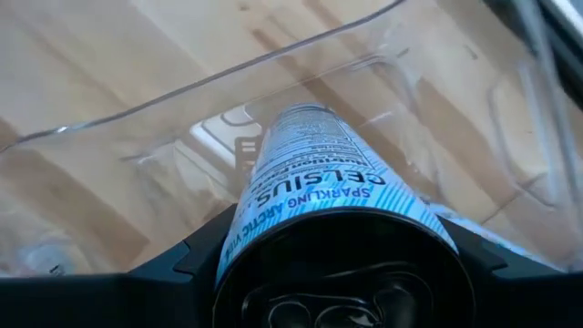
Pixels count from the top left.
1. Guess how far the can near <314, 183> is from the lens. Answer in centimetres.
6.8 centimetres
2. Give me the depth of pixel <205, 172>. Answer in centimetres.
23.6 centimetres
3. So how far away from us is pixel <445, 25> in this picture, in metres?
0.223 metres
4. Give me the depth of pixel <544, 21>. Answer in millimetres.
215 millimetres
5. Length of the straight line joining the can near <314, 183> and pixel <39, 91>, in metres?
0.261 metres
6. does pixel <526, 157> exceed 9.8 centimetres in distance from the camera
yep
